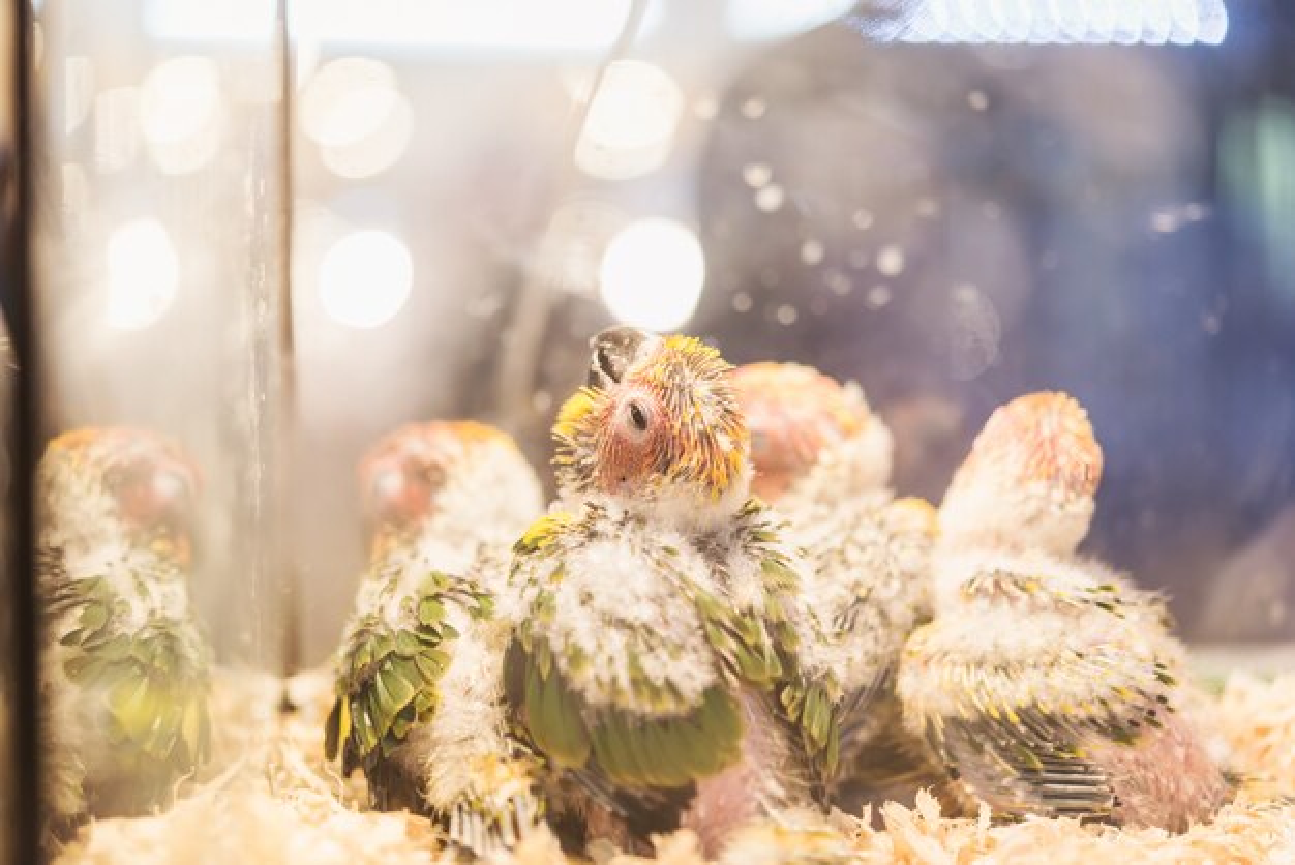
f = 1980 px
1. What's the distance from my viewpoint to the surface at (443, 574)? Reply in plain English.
The depth is 47.5 cm.
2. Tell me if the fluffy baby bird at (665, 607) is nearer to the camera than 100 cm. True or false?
True
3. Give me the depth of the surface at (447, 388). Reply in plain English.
I'd estimate 47.9 cm.
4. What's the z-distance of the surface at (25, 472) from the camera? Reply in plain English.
Somewhere near 42.0 cm.
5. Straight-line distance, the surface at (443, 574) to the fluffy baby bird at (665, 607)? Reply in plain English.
It's about 6.1 cm.
